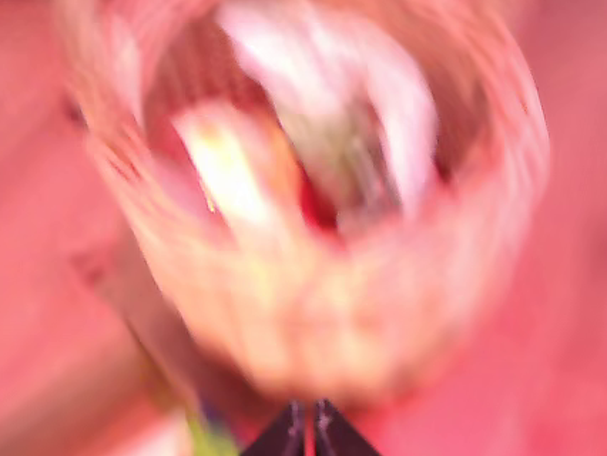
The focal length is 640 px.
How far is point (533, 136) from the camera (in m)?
0.252
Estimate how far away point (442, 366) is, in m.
0.326
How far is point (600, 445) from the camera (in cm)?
29.8
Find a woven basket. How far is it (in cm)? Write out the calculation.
Location: (331, 319)
Edges: (128, 218), (533, 87)
Apparent size = √((533 − 128)² + (218 − 87)²) = 426 px
True size ≈ 17.4 cm
Depth = focal length × true size ÷ apparent size = 640 × 17.4 ÷ 426 = 26.1 cm
